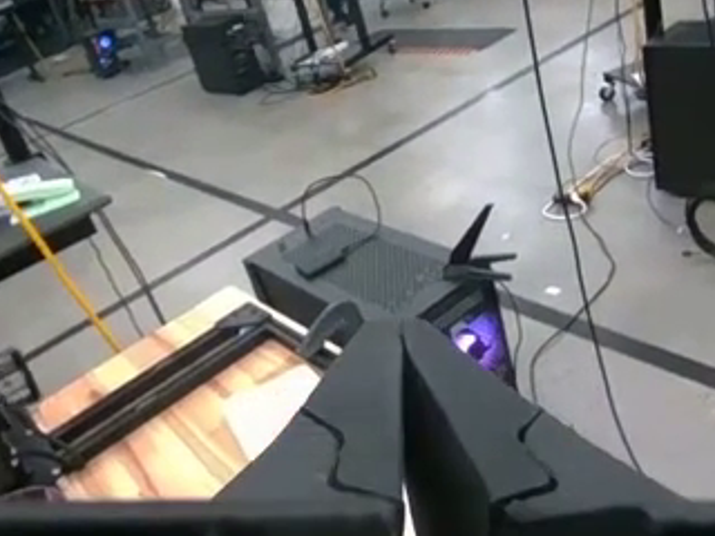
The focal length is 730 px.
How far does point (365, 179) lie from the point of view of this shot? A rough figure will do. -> Roughly 3.5 m.
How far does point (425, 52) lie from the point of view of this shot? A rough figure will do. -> Roughly 4.9 m.
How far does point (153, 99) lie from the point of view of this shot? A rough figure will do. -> Roughly 5.7 m.
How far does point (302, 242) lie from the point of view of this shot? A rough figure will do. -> Roughly 1.6 m.
